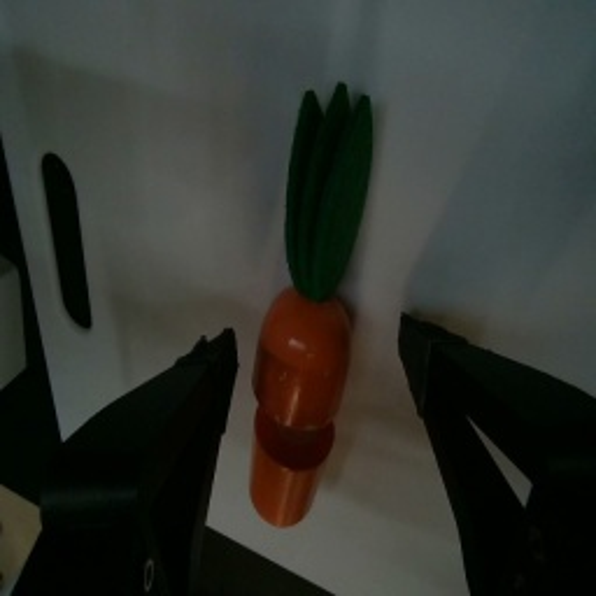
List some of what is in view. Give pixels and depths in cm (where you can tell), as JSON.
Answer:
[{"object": "toy carrot", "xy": [299, 401], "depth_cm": 11.5}, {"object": "white cutting board", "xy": [499, 210]}]

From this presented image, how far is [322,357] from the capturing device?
113 mm

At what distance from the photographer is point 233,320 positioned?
0.145 metres

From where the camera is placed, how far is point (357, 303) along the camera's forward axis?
0.126 meters
